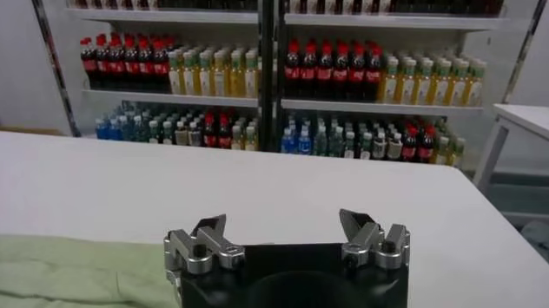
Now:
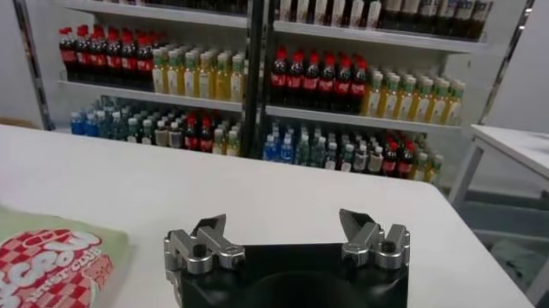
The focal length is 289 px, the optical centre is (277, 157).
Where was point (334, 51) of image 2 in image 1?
[347, 39]
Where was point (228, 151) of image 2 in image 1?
[247, 146]
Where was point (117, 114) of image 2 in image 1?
[138, 117]
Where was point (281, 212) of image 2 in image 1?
[304, 201]
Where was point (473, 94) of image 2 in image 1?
[495, 72]
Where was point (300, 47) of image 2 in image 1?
[312, 38]
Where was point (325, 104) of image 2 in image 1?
[340, 94]
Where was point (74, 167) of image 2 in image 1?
[106, 170]
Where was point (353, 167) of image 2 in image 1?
[372, 155]
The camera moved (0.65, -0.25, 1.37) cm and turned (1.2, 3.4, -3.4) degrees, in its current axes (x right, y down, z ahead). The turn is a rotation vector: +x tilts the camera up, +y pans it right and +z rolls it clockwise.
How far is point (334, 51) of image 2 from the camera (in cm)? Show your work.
In image 1: (347, 39)
Lens distortion: small
Without the rotation = (347, 39) rotated by (-1.2, -3.4, 3.4) degrees = (335, 51)
Shift in x = 335 - 334 = 1 px, too small to triangulate
Depth ≈ 146.3 cm
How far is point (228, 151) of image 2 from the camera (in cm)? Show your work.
In image 1: (247, 146)
Lens distortion: small
Without the rotation = (247, 146) rotated by (-1.2, -3.4, 3.4) degrees = (230, 150)
Shift in x = 230 - 228 = 2 px, too small to triangulate
Depth ≈ 141.5 cm
